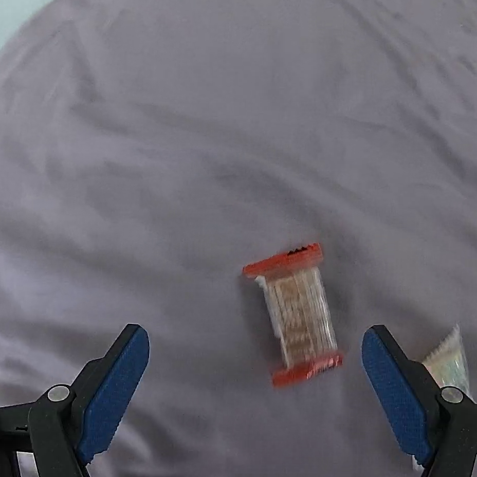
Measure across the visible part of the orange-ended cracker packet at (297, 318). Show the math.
Physical size: about 5.9 cm
Edges: (279, 253), (313, 376)
Size in pixels = sqrt((313 - 279)^2 + (376 - 253)^2) = 128 px
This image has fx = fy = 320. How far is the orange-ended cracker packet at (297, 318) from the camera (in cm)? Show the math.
Depth = focal length * physical size / size in pixels = 320 * 5.9 / 128 = 14.8 cm
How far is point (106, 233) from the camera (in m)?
0.150
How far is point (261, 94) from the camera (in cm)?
18.2
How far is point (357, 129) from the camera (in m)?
0.176
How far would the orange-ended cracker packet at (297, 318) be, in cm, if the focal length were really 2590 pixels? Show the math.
Depth = focal length * physical size / size in pixels = 2590 * 5.9 / 128 = 119.4 cm
